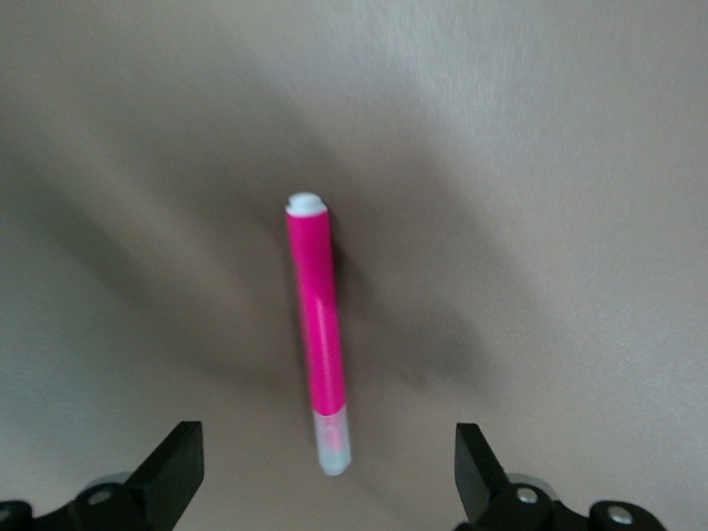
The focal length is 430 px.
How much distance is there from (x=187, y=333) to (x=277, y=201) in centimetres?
7.7

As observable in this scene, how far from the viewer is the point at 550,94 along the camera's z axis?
0.504 feet

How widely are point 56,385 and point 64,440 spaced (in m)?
0.035

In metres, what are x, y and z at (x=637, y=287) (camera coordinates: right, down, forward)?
(0.117, 0.007, 0.178)

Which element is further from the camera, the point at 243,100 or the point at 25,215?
the point at 25,215

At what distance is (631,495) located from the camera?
0.219 m

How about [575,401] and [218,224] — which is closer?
[218,224]

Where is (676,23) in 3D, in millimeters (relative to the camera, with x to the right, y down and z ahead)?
(107, -83, 144)

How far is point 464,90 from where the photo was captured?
15.5cm

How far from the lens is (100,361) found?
0.206 meters

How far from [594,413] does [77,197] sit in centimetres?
25.0

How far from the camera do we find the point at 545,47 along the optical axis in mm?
148

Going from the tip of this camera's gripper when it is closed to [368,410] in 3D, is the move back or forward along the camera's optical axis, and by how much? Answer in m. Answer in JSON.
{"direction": "forward", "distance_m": 0.044}

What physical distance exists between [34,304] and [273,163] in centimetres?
13.3

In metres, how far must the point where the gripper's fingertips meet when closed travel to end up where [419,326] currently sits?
0.059

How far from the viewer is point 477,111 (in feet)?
0.515

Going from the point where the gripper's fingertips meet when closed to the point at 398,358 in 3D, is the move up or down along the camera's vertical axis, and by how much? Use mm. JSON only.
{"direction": "up", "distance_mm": 22}

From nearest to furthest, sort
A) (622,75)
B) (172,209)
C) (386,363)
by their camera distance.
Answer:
(622,75), (172,209), (386,363)

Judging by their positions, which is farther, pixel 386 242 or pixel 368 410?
pixel 368 410

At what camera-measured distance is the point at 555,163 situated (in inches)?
6.38

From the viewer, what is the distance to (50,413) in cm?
21.9

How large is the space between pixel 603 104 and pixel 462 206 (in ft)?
0.199

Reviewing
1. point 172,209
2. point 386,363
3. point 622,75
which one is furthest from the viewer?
point 386,363

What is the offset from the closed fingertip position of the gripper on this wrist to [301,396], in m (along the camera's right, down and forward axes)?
(-0.017, -0.001, 0.043)

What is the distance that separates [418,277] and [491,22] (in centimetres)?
9.7

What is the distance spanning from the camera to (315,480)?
0.742ft

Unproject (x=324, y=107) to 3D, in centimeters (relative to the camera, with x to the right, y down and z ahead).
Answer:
(-1.2, -6.1, 15.9)
